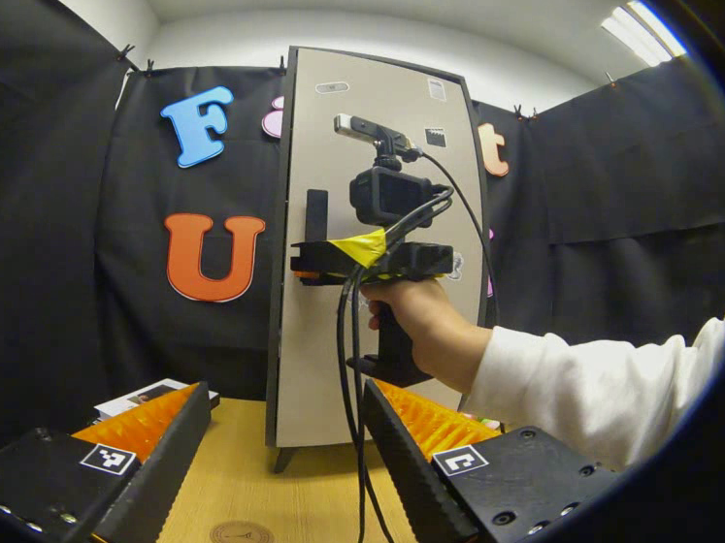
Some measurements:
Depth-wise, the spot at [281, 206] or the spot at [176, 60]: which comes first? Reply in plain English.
Of the spot at [281, 206] and the spot at [176, 60], the lower depth value goes to the spot at [281, 206].
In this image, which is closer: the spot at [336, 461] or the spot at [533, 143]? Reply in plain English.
Between the spot at [336, 461] and the spot at [533, 143], the one more in the foreground is the spot at [336, 461].
